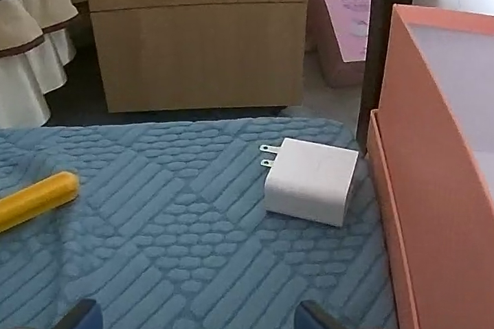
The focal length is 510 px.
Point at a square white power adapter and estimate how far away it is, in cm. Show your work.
Pixel: (310, 181)
Endpoints: (268, 173), (352, 189)
Size in the image = sqrt((352 - 268)^2 + (189 - 173)^2) = 86 px
Real size: about 5.5 cm
Distance from the camera = focal length * real size / size in the image = 510 * 5.5 / 86 = 32.6 cm
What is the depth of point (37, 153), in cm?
40.0
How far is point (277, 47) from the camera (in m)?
0.971
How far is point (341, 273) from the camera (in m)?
0.298
